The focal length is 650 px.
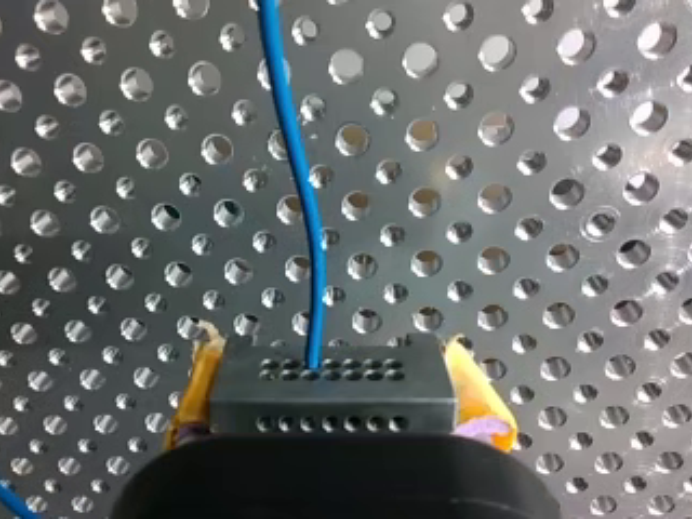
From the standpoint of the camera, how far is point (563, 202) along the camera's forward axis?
0.19 meters

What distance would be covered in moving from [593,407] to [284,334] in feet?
0.35

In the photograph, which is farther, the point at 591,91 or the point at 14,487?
the point at 14,487

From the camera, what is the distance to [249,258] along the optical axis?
206mm

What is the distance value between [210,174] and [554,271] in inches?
4.28

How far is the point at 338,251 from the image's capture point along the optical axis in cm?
20.4

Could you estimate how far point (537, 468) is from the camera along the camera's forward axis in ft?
0.77

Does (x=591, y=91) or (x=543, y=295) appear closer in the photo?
(x=591, y=91)

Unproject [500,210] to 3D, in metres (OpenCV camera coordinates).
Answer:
(0.046, -0.014, 0.195)

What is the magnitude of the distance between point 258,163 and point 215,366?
8.2cm

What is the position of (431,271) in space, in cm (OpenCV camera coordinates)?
(2.7, 0.4, 20.7)

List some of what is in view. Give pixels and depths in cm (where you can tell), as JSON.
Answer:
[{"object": "blue cable", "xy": [297, 163]}, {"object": "connector", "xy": [331, 401], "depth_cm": 11.3}]

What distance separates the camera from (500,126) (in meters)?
0.19

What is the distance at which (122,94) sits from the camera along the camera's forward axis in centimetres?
18.7

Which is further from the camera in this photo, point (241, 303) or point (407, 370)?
point (241, 303)

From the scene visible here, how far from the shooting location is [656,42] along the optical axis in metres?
0.17

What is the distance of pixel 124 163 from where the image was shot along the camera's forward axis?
0.20 meters

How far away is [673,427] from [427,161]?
0.413 feet
